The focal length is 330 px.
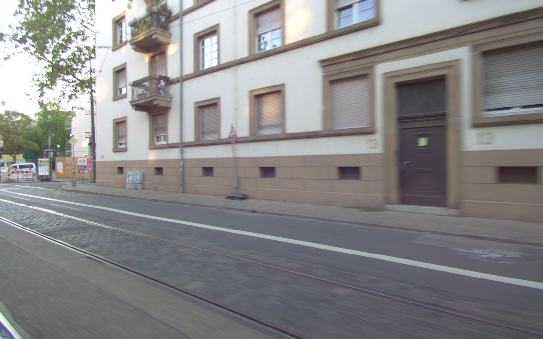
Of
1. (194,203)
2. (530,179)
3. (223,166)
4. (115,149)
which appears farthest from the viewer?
(115,149)

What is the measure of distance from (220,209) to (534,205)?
8491 millimetres

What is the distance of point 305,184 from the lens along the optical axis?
11619 millimetres

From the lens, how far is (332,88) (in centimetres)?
1111

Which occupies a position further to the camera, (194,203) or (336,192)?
(194,203)

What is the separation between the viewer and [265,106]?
12.9m

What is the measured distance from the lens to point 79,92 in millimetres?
34167

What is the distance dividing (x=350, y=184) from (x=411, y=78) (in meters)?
3.48

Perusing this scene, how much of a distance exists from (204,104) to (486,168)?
10952 millimetres

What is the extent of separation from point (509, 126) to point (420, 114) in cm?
207

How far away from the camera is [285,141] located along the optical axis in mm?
12076

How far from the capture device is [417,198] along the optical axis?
383 inches

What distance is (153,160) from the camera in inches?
688

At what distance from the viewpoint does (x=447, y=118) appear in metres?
9.16

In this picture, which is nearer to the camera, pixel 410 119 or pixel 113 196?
pixel 410 119

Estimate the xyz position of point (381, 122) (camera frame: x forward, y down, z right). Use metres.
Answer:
(9.95, -1.36, 3.25)

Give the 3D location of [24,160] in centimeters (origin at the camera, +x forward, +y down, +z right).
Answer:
(5063, -138, -3978)

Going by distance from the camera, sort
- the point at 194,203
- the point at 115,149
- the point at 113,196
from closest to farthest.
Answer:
the point at 194,203
the point at 113,196
the point at 115,149

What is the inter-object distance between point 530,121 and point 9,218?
14.0 m

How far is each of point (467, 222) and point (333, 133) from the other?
455 cm

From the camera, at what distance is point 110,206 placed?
11801mm

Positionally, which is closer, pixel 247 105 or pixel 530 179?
pixel 530 179

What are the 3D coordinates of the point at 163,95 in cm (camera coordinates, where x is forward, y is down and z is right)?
(1622, -364, -549)
